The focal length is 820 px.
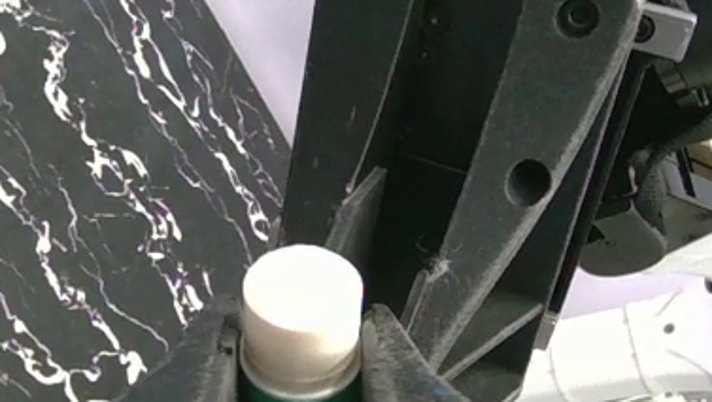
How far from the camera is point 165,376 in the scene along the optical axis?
104 millimetres

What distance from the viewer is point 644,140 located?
0.900ft

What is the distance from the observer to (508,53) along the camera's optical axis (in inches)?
6.34

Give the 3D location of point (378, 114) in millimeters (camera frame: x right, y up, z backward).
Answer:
(4, 18, -168)

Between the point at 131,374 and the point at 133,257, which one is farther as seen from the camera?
the point at 133,257

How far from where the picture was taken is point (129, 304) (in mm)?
535

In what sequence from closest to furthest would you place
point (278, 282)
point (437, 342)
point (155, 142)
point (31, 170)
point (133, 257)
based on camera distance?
point (278, 282) → point (437, 342) → point (31, 170) → point (133, 257) → point (155, 142)

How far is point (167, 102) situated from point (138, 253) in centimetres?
14.3

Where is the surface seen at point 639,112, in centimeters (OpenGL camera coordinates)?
(9.2, 2.9, -27.2)

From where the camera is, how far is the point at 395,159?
18.4 centimetres

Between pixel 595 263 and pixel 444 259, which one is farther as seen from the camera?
pixel 595 263

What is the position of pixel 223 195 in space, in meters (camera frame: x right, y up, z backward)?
(-0.110, 0.004, -0.674)

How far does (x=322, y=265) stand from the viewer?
0.391 feet

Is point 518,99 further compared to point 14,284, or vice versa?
point 14,284

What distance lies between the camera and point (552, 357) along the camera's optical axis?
0.537m

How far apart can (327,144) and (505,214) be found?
0.039 m

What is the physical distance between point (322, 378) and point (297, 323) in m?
0.010

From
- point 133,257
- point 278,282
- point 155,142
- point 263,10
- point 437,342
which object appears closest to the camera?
point 278,282

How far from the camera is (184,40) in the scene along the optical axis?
27.39 inches

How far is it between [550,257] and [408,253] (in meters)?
0.032

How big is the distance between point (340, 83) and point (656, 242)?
17.1cm

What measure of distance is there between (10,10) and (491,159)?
0.453m

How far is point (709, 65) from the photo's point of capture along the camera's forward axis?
0.235 meters
